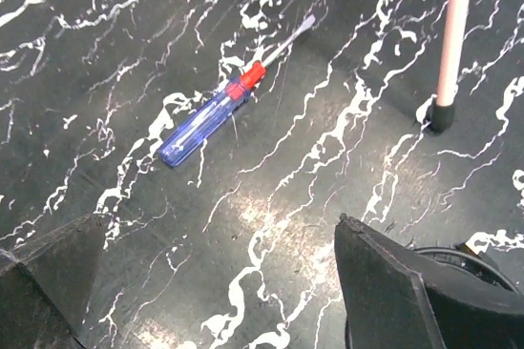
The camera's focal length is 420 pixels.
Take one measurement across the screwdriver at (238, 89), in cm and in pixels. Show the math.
Actual size ≈ 19.5 cm
Endpoints: (164, 160), (314, 19)
Size in the image = √((314 - 164)² + (160 - 19)²) = 206 px
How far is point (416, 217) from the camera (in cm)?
35.1
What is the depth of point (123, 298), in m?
0.337
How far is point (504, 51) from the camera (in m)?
0.390
